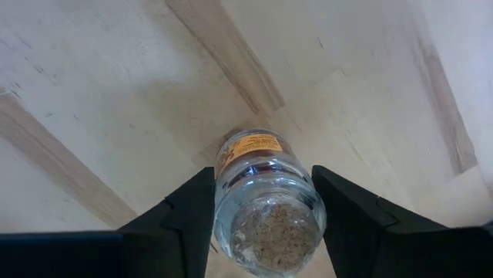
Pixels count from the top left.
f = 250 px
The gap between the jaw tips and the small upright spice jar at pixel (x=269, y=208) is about 3.4 cm.
